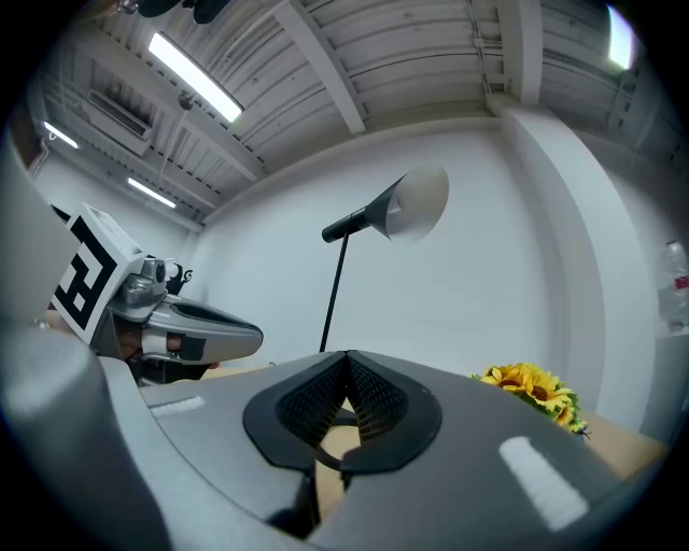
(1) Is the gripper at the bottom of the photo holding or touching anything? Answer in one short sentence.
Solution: No, it doesn't appear to be holding anything.
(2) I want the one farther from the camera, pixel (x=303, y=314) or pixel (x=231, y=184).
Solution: pixel (x=231, y=184)
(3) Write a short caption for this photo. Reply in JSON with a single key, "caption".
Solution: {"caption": "Wrist-camera view of a gripper, with a lamp and sunflowers in a white-walled room"}
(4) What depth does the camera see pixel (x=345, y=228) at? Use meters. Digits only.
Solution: 0.37
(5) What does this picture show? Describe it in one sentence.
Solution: A fisheye view over a grey and black gripper shows a lamp with a cone-shaped shade, some sunflowers, and another gripper-like device with a black-and-white marker in a white room with ceiling lights.
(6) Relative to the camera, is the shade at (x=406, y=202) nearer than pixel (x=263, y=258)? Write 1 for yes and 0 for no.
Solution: 1
